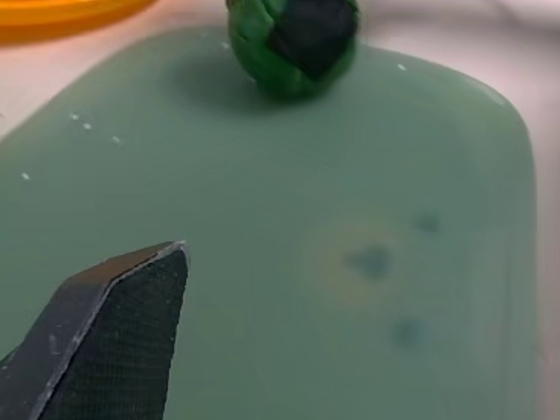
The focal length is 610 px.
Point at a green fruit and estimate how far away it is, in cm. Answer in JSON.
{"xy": [292, 9], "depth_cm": 25.2}
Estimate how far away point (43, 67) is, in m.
0.29
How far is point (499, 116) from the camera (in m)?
0.29
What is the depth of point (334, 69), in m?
0.27
